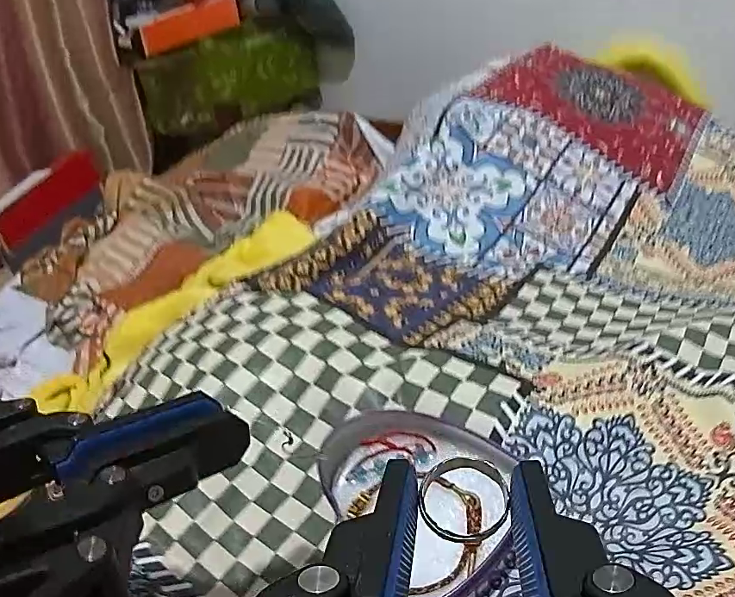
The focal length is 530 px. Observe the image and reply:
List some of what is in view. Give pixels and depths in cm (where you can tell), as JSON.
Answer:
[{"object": "cluttered green stand", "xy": [222, 70], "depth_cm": 139.5}, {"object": "plain silver bangle", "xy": [463, 497]}]

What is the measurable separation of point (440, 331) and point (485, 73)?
412 mm

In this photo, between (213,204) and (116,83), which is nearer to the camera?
(213,204)

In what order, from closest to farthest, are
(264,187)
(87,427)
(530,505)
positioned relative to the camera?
1. (530,505)
2. (87,427)
3. (264,187)

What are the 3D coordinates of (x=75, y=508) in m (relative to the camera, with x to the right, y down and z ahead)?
(-0.073, 0.048, 0.108)

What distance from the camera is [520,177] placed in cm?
48.3

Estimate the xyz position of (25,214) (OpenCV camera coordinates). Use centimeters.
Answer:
(-76.7, -19.9, 99.9)

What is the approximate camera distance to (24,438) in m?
0.135

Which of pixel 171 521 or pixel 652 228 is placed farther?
pixel 652 228

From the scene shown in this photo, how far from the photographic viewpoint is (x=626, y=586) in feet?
0.218

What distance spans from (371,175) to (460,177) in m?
0.485

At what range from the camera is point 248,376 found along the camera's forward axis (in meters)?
0.307

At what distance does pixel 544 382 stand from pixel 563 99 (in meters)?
0.401

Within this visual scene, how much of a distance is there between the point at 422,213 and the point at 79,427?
36.6cm

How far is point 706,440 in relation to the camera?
233 mm

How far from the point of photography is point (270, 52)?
1490mm

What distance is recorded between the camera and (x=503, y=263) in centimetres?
42.4

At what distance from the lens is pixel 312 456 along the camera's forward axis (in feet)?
0.906
